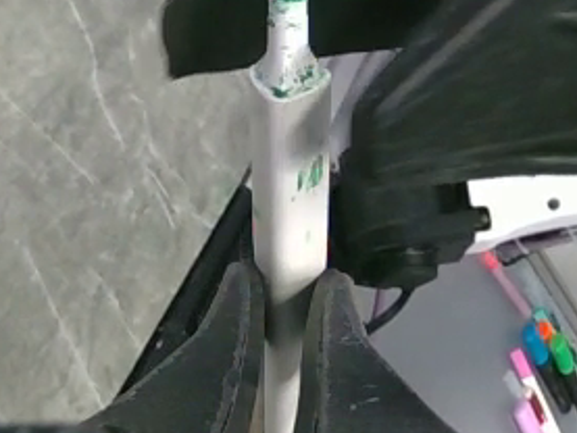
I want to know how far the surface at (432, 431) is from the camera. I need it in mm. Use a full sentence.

The z-distance from the camera to the surface at (432, 431) is 80 millimetres.

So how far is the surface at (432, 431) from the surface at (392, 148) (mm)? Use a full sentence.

The actual distance between the surface at (432, 431) and the surface at (392, 148) is close to 38 millimetres.

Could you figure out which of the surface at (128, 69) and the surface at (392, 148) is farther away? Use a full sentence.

Of the surface at (128, 69) and the surface at (392, 148), the more distant from the viewpoint is the surface at (128, 69).

